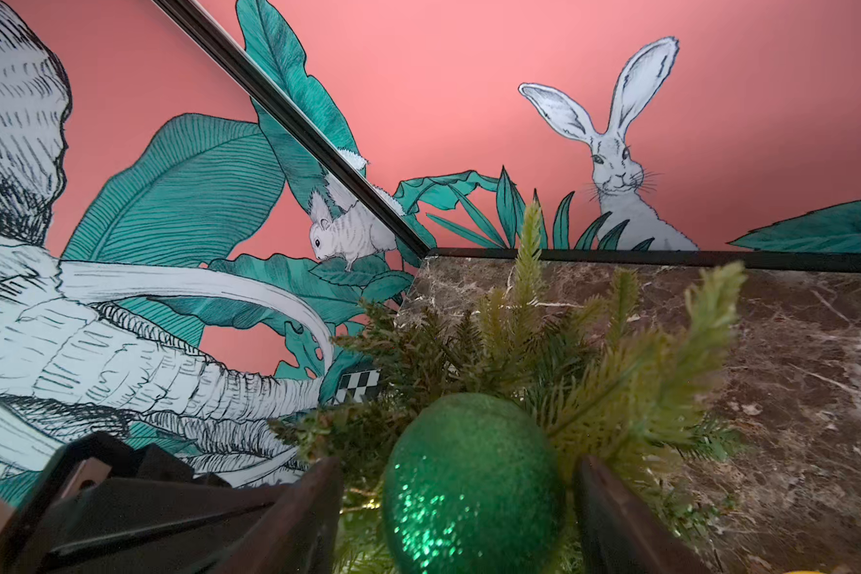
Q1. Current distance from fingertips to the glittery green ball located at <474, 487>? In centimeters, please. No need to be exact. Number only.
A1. 1

